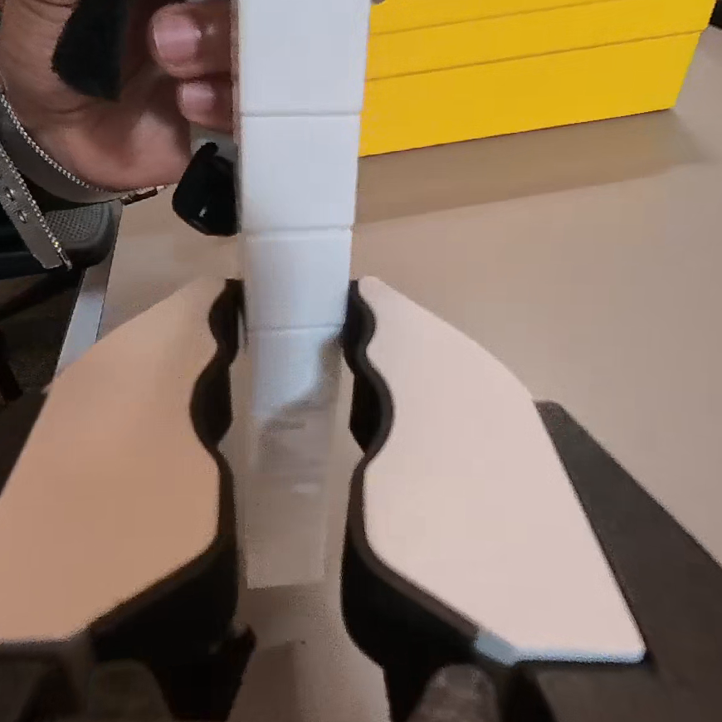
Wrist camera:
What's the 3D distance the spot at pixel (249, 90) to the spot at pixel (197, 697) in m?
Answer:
0.157 metres
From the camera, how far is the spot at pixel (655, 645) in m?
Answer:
0.070 metres
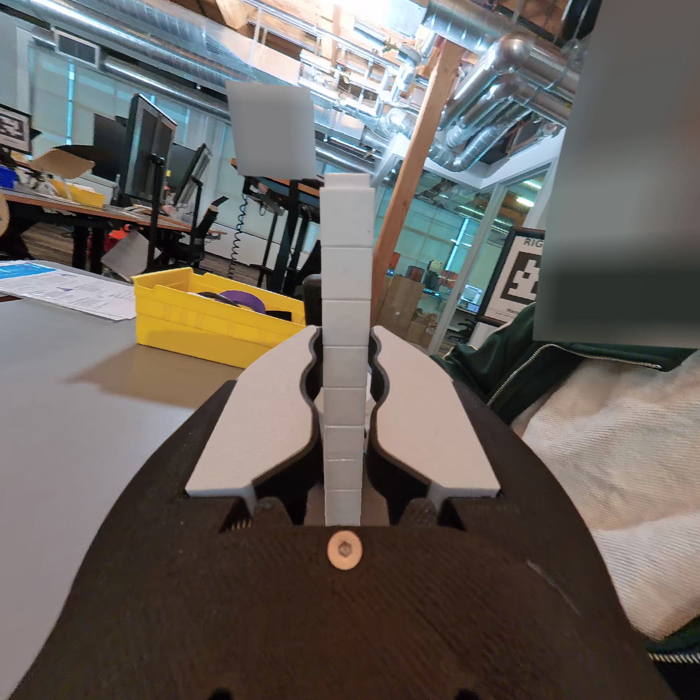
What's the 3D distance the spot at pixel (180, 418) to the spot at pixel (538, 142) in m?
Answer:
4.168 metres
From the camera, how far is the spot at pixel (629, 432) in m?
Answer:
0.237 metres
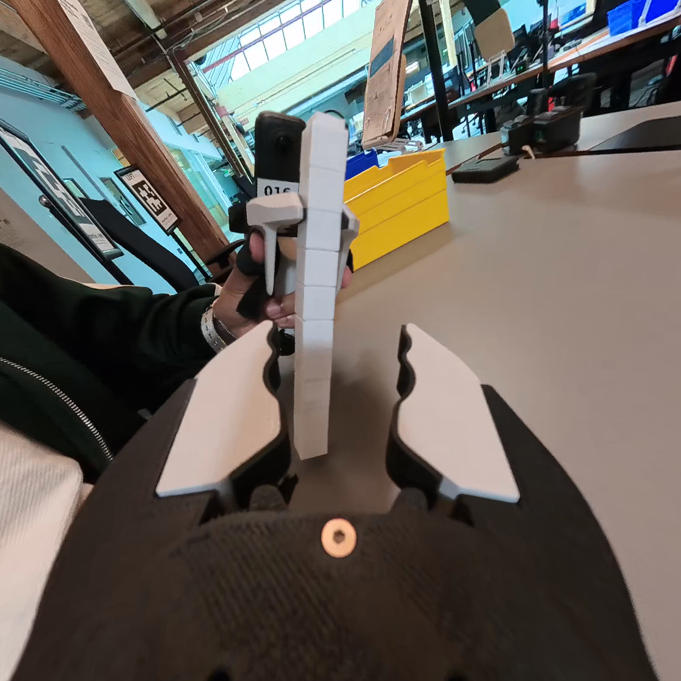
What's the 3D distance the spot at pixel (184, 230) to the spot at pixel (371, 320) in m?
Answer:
1.751 metres
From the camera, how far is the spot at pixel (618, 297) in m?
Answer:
0.215 metres
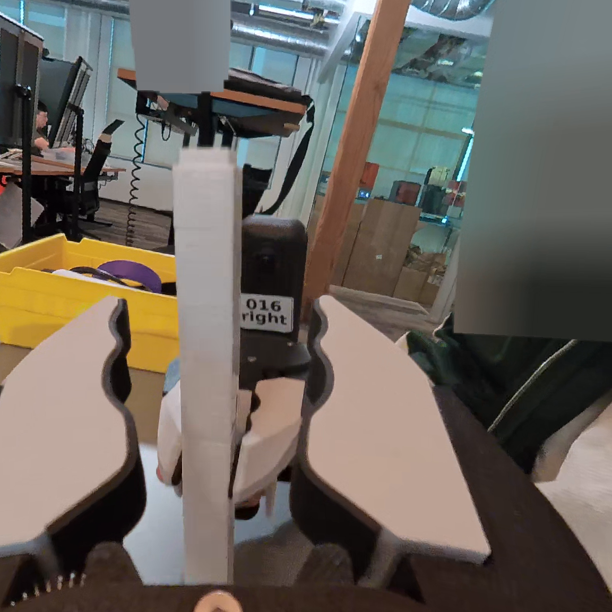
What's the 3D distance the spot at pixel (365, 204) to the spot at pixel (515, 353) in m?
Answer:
4.368 metres
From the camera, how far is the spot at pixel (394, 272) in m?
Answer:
4.835 metres
